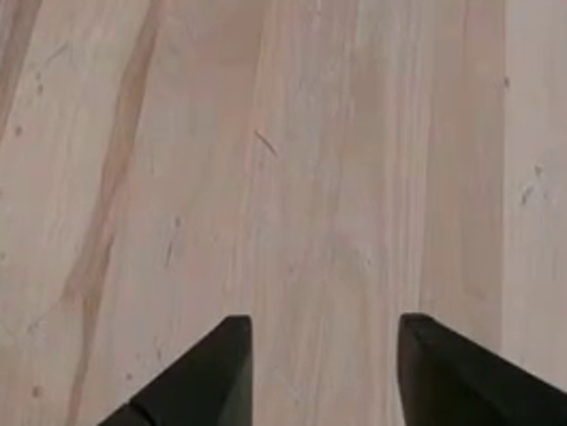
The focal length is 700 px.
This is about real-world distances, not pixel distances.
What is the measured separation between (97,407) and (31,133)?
0.103m

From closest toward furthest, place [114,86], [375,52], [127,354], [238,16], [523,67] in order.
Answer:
1. [127,354]
2. [114,86]
3. [238,16]
4. [375,52]
5. [523,67]

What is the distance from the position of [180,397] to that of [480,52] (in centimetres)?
33.6

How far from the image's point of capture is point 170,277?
26.4cm

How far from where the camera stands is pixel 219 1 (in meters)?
0.307

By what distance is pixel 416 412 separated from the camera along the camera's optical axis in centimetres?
9.6

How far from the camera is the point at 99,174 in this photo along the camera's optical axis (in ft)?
0.859

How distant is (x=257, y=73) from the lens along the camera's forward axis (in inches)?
12.06

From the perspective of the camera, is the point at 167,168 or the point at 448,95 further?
the point at 448,95

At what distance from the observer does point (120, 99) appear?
0.274 meters

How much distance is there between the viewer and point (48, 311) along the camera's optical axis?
0.240 metres

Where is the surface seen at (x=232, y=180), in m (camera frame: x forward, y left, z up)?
(0.287, 0.022, 0.013)

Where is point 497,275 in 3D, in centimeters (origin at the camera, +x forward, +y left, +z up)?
(33.7, -10.2, -3.0)

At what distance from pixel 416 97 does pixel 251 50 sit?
0.290 feet

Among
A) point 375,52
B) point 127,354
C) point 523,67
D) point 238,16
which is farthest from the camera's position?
point 523,67

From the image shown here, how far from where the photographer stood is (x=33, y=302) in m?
0.239

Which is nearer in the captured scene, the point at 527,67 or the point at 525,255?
the point at 525,255

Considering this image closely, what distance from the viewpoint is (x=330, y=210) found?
304 millimetres

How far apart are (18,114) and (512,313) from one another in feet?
0.782

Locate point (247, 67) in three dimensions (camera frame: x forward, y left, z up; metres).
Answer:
(0.305, 0.016, 0.064)

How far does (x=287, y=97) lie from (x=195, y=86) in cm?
4.3

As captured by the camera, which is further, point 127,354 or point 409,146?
point 409,146

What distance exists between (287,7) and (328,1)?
0.079 ft
